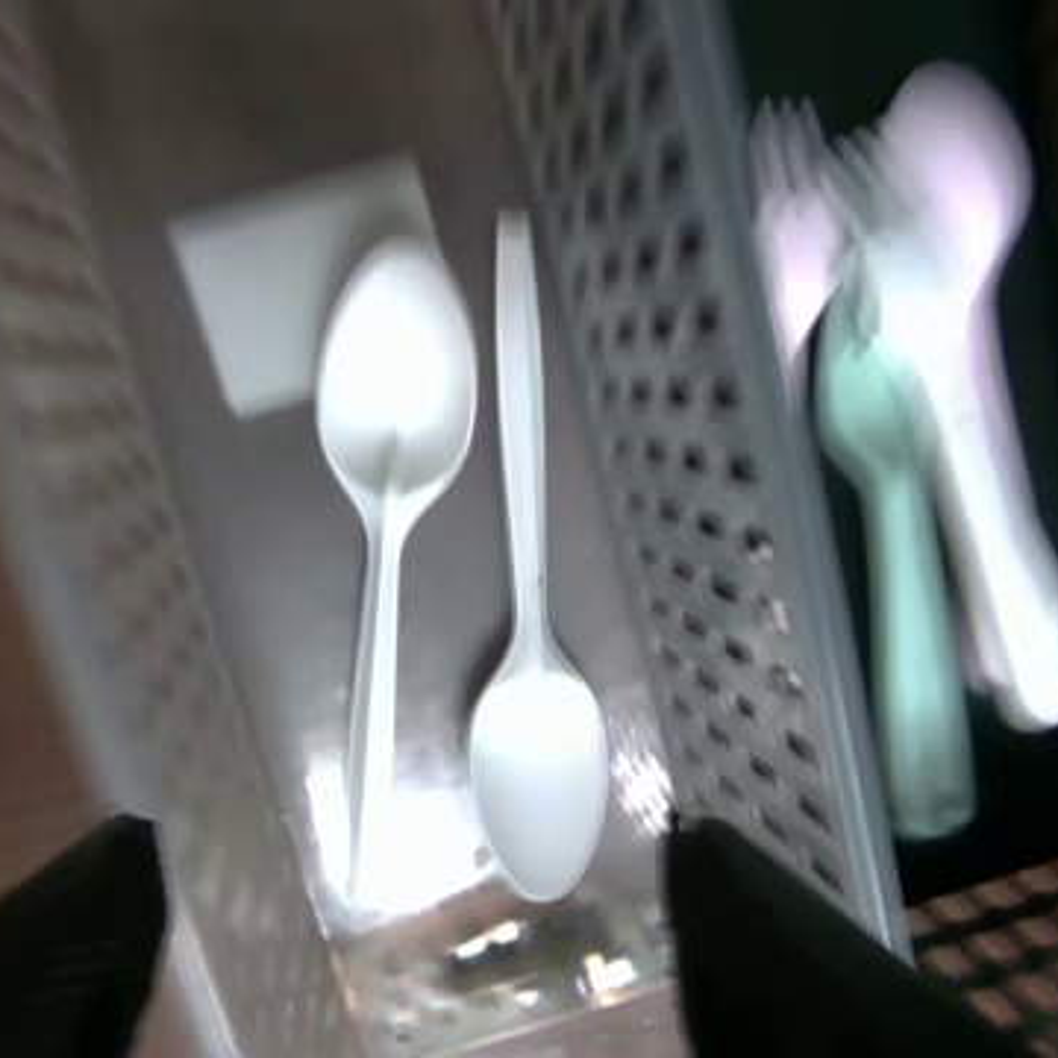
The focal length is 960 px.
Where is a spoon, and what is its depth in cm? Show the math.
Location: (536, 730)
Endpoints: (539, 330), (539, 900)
Apparent size = 900 − 330 = 570 px
Actual size ≈ 15.5 cm
Distance from the camera = focal length × actual size / apparent size = 960 × 15.5 / 570 = 26.1 cm
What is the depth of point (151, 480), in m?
0.22
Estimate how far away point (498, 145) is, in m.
0.23
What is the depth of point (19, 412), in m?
0.15
